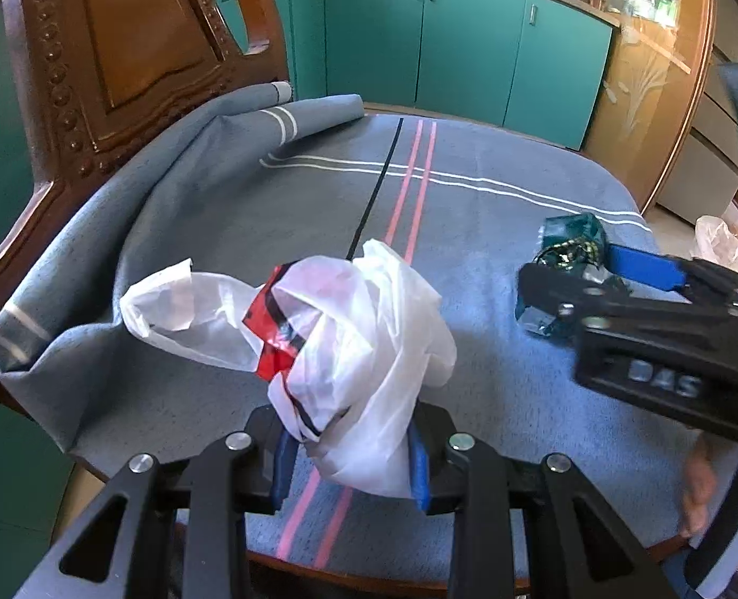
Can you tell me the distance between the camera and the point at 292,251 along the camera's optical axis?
196 mm

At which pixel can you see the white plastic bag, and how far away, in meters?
(362, 340), 0.079 meters

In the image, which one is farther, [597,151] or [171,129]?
[597,151]

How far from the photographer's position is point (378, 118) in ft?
1.03

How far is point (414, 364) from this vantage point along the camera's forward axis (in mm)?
88

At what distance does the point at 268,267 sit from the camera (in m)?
0.19

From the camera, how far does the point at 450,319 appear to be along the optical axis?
168mm

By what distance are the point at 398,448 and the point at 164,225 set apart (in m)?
0.15

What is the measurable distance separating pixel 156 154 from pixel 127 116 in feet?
0.12

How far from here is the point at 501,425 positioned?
13.1cm

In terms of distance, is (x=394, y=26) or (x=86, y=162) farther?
(x=394, y=26)

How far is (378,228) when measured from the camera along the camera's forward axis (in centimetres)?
21.2

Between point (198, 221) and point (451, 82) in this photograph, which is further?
point (451, 82)

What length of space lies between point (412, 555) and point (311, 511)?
42 mm

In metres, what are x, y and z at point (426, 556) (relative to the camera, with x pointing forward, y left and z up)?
(0.093, -0.023, -0.096)

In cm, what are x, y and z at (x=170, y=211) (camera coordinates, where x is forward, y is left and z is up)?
(14.3, 10.2, 4.6)

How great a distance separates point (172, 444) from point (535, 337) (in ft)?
0.62

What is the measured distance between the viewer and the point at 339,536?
0.318ft
